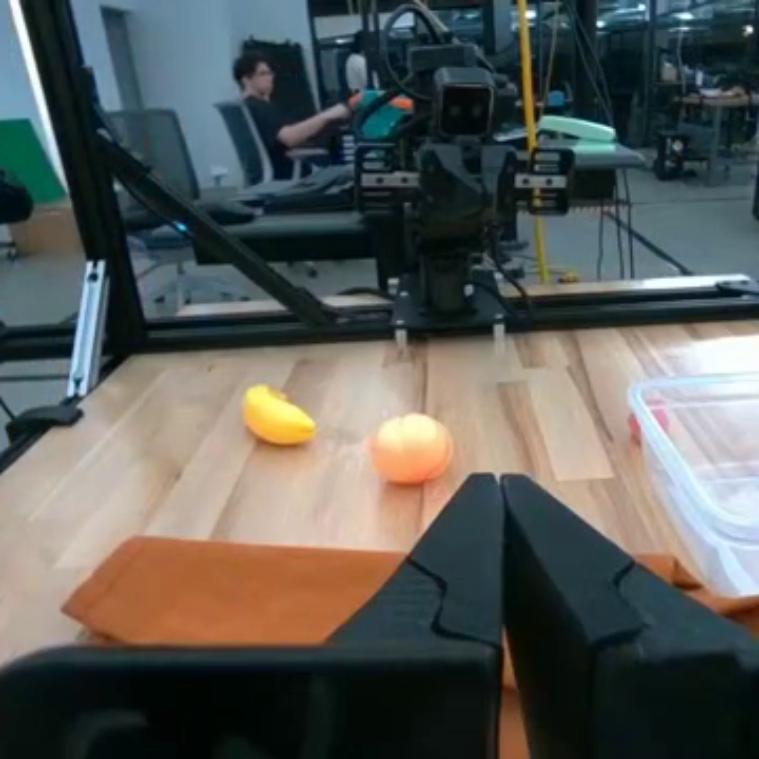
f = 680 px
- Test item: indicate whether the orange cloth at pixel (x=178, y=591) is located left or right of the gripper.
- Left.
- To have my jaws aim straight at the orange cloth at pixel (x=178, y=591), which way in my camera view: up or down?
- Down.
- Tell me how much farther the gripper must advance to line up with the orange cloth at pixel (x=178, y=591).
- 215 mm.
